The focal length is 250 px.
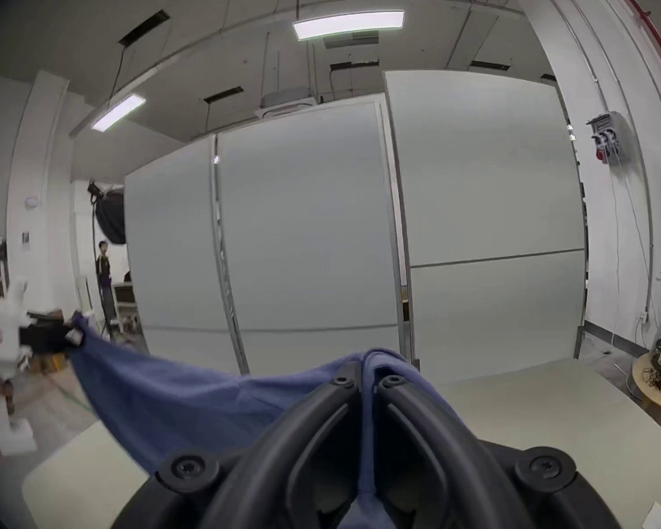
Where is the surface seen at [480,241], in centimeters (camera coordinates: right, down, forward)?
(78.1, -11.9, 115.5)

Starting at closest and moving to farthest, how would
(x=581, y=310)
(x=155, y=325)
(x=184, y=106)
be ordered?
(x=581, y=310)
(x=155, y=325)
(x=184, y=106)

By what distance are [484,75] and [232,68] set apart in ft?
20.192

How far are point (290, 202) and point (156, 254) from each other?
1.089 meters

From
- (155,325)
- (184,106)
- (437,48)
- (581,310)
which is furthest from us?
(184,106)

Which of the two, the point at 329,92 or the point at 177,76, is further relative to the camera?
the point at 329,92

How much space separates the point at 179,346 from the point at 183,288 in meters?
0.452

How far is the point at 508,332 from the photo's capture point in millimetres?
1168

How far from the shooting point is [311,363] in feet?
4.611

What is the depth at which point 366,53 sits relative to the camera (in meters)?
4.665

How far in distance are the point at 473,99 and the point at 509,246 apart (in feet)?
2.871

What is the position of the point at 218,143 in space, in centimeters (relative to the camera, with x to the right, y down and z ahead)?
(-71.3, -74.1, 136.8)

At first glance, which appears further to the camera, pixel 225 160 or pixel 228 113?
pixel 228 113

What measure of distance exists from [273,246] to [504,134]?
57.37 inches

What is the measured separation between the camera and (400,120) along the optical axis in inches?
45.67

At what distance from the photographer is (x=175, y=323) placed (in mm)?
1570

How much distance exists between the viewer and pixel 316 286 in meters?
1.347

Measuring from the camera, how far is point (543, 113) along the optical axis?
3.215ft

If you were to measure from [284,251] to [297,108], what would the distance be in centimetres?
354.3

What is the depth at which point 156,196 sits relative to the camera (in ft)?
4.904

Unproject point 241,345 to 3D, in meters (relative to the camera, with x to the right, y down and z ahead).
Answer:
(-0.568, 0.501, 1.485)

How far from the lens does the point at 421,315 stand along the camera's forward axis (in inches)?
49.28

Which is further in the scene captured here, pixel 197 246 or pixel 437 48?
pixel 437 48
